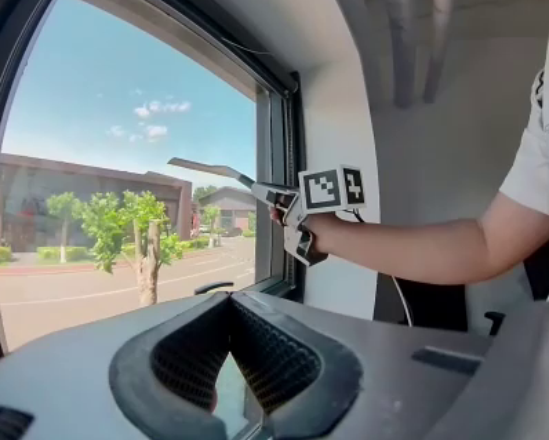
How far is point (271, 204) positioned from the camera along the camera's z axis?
373mm

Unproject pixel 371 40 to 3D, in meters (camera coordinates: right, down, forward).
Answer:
(0.544, -0.866, 0.818)

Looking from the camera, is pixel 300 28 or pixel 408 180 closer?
pixel 300 28

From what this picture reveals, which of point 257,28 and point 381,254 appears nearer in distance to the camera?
point 381,254

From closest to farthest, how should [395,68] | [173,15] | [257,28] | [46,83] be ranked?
[46,83] → [173,15] → [257,28] → [395,68]

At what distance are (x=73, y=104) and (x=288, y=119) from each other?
2.326 ft

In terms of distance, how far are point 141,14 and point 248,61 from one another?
33.5 cm

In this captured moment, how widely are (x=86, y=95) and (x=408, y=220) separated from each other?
6.085 ft

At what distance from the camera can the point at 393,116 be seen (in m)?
1.512

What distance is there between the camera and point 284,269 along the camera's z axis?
794 mm

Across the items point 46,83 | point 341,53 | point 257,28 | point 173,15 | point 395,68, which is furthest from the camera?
point 395,68

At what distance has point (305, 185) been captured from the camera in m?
0.314

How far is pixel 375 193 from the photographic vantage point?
0.688m

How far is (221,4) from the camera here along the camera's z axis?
40.1cm

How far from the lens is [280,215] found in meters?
0.424

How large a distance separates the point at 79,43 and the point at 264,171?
703mm

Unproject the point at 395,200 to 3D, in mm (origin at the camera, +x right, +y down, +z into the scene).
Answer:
(925, -126, 1552)

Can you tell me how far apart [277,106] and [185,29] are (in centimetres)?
47.0

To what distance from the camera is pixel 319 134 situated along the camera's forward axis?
0.769 m

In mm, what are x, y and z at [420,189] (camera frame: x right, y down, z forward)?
(1089, -192, 1457)

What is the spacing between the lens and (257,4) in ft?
1.387

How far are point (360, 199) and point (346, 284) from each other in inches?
20.19

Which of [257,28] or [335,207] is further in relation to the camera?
[257,28]
